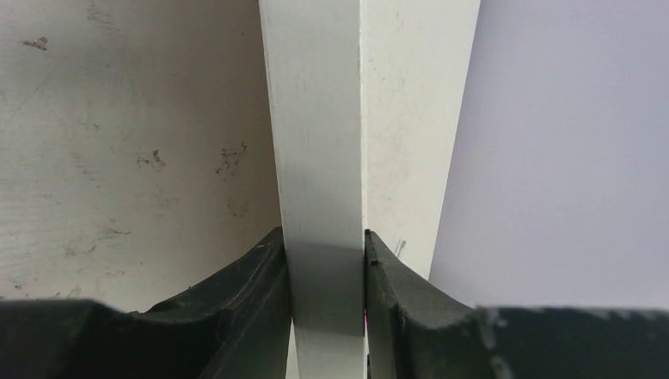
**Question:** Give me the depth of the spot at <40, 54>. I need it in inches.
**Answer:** 8.3 inches

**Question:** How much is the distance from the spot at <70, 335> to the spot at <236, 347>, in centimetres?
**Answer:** 4.3 centimetres

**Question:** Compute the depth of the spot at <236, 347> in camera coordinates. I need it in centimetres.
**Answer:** 7.4 centimetres

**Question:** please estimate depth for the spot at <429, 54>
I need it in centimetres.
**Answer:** 56.3 centimetres

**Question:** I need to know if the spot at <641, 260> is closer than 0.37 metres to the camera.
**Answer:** No

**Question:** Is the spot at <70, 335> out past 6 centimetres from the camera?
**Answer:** No

